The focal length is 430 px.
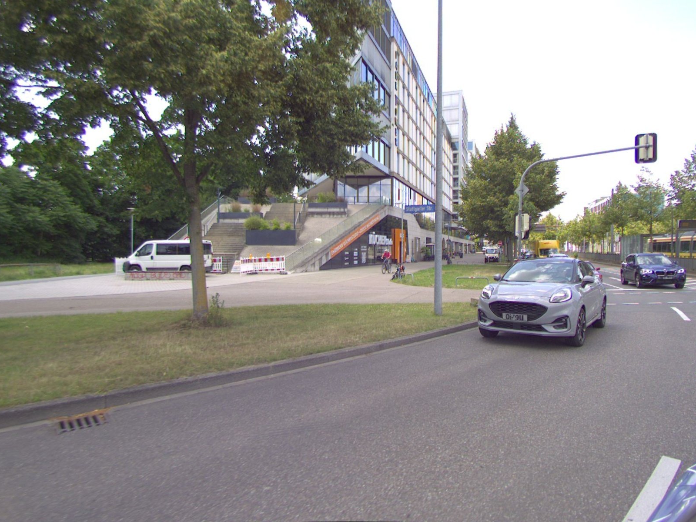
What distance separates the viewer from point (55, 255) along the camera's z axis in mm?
40904

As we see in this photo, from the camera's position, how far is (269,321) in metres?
10.5

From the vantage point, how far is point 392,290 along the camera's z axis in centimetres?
1780

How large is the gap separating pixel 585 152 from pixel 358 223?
26.1 meters

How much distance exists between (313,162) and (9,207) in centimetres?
4236

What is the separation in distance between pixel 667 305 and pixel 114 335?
14951 mm

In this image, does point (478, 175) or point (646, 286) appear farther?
point (478, 175)

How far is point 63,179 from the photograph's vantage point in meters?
40.7

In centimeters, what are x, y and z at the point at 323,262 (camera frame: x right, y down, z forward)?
(-189, 13, 3331)

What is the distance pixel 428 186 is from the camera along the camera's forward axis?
72.8 meters

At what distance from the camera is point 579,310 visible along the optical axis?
7.22m

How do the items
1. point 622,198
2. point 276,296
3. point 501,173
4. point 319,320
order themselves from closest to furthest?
point 319,320 → point 276,296 → point 501,173 → point 622,198

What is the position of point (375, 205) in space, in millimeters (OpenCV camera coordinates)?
(3007, -5830, 46600)

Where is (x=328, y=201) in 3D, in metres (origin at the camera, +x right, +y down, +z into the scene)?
(-1.95, -5.87, 44.06)

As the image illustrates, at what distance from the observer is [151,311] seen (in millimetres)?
11801

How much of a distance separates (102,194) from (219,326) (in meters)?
47.3

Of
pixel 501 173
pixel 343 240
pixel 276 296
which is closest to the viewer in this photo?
pixel 276 296

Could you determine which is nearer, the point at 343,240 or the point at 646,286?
the point at 646,286

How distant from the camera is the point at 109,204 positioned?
163 ft

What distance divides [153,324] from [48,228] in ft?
118

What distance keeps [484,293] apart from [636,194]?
38.8 metres

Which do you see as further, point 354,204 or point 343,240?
point 354,204

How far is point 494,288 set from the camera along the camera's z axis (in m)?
8.32
